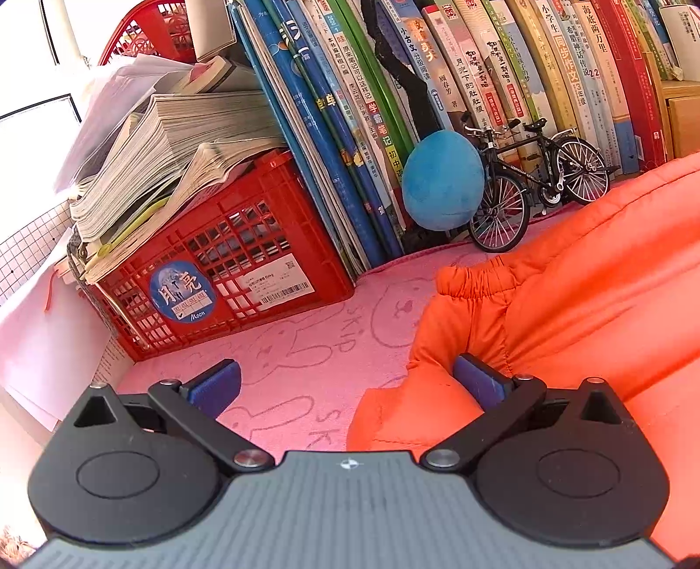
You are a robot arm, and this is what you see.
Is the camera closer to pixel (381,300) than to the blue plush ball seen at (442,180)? nope
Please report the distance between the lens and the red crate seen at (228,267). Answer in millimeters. 295 mm
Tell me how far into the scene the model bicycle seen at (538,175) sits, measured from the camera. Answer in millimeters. 244 mm
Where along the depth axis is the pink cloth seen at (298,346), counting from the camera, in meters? 0.255 m
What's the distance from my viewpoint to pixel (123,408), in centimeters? 6.9 cm
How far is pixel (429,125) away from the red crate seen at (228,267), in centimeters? 21.7 cm
